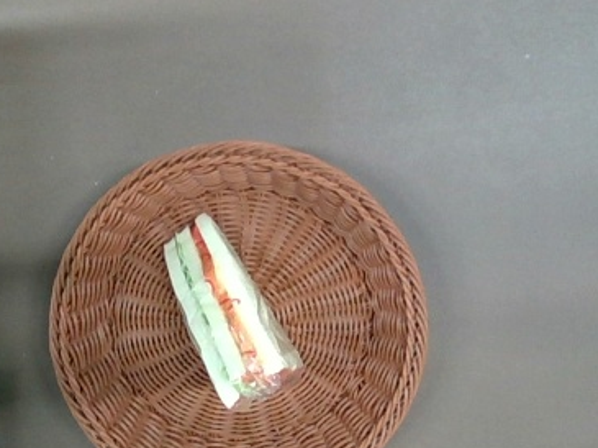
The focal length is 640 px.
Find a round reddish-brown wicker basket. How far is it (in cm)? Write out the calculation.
Location: (122, 381)
Edges: (49, 325), (426, 325)
Span in the image = 426 - 49 = 377 px
Real span ≈ 29.2 cm
Distance from the camera = focal length · real span / span in the image = 640 · 29.2 / 377 = 49.6 cm
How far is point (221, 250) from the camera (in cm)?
48.4
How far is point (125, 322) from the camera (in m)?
0.532
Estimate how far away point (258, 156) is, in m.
0.475
